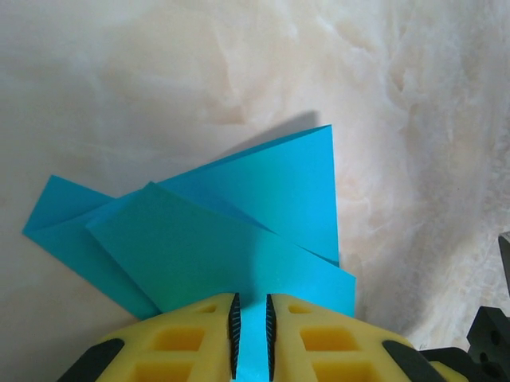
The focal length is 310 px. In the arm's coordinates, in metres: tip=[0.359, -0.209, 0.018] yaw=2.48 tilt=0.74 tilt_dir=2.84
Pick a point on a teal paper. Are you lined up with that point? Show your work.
Teal paper: at (186, 254)
Going straight down, the gripper lands at: (246, 303)
Error right in the image ≈ -0.019 m
Error up in the image ≈ 0.021 m
Image right, in the arm's axes = (cos(yaw), sin(yaw)) = (cos(2.48), sin(2.48)) = (-0.789, 0.614)
Image up, in the arm's axes = (-sin(yaw), cos(yaw)) = (-0.614, -0.789)
Move = error right × image right + error up × image up = -0.019 × (-0.789, 0.614) + 0.021 × (-0.614, -0.789) = (0.002, -0.028) m
Goal = tip + move = (0.359, -0.209) + (0.002, -0.028) = (0.361, -0.237) m
Distance to move = √(0.002² + (-0.028)²) = 0.028 m
Lined up (within 0.02 m)? 0.028 ≥ 0.02, so no
